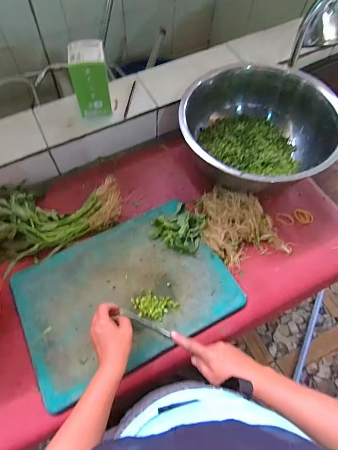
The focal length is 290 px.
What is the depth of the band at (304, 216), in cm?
71.8
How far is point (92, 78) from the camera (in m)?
0.676
